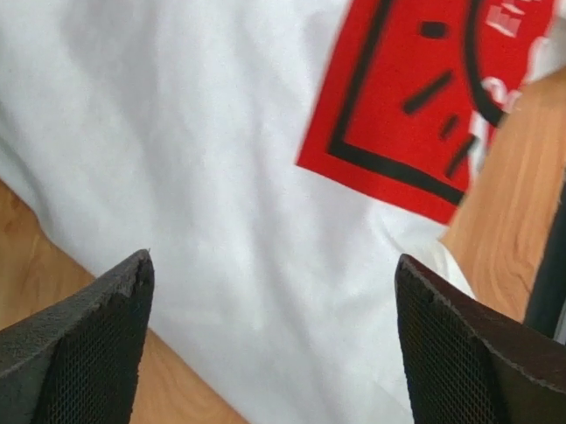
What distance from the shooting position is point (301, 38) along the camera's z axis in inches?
8.88

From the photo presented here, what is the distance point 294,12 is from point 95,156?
101 millimetres

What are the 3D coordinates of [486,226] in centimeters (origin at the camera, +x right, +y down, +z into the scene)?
(10.8, 0.8, 30.3)

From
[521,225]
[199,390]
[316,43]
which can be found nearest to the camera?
[316,43]

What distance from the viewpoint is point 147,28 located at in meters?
0.226

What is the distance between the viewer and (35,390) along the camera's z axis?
77 millimetres

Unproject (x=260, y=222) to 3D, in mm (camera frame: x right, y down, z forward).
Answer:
(-10, 4, 235)

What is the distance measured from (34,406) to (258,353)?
175mm

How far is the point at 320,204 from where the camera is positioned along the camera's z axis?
0.770ft

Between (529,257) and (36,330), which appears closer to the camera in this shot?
(36,330)

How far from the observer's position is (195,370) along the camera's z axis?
0.851ft

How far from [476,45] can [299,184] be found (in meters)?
0.094

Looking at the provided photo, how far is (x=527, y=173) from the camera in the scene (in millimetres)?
302

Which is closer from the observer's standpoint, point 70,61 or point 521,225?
point 70,61

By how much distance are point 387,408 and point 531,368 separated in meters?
0.186

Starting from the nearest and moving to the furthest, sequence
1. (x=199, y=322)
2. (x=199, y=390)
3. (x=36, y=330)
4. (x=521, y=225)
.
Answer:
(x=36, y=330) < (x=199, y=322) < (x=199, y=390) < (x=521, y=225)

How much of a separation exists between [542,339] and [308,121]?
0.154 meters

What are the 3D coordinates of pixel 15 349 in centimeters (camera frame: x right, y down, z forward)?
(-4.0, 2.1, 8.5)

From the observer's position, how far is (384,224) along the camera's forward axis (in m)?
0.240

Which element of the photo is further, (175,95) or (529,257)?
(529,257)

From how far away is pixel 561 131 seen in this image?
30.2 cm

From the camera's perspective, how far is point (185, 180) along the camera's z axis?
234 millimetres

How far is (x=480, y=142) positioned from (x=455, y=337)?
0.164 metres
